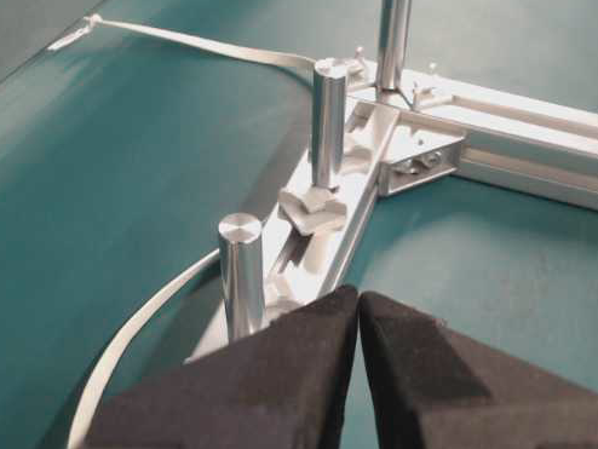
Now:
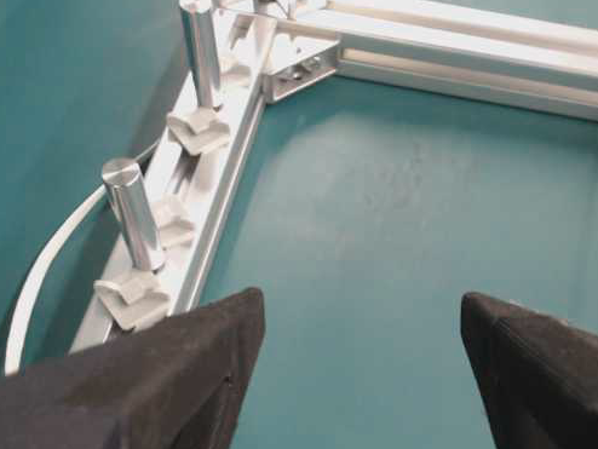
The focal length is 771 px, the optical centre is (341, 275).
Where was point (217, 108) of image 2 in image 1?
[333, 189]
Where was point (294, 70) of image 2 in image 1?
[412, 164]
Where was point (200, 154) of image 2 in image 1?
[312, 234]
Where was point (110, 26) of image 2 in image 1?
[219, 109]
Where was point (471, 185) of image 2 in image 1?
out of view
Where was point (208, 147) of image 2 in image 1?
[322, 228]
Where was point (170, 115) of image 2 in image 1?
[283, 190]
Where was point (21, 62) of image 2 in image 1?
[124, 135]
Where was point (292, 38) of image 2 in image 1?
[413, 130]
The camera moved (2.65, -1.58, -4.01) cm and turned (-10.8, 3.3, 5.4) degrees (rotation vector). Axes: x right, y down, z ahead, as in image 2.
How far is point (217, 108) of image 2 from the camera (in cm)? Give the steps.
Match in image 1: (333, 189)
Lens distortion: small
Without the rotation = (333, 189) rotated by (10.8, -3.3, -5.4) degrees = (272, 40)
Disparity in y = 40 − 108 = -68 px
Pixels from centre = 40 − 275 = -235 px
Depth = (focal length × move down − pixels from centre × move ahead) ÷ disparity = (771 × (-1.58) − (-235) × (-4.01)) ÷ (-68) = (-1218.18 − 942.35) ÷ (-68) = -2160.53 ÷ (-68) = 31.8 cm
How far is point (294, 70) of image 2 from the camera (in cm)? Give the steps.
Match in image 1: (412, 164)
Lens distortion: small
Without the rotation = (412, 164) rotated by (10.8, -3.3, -5.4) degrees = (351, 6)
Disparity in y = 6 − 70 = -64 px
Pixels from centre = 6 − 275 = -269 px
Depth = (focal length × move down − pixels from centre × move ahead) ÷ disparity = (771 × (-1.58) − (-269) × (-4.01)) ÷ (-64) = (-1218.18 − 1078.69) ÷ (-64) = -2296.87 ÷ (-64) = 35.9 cm
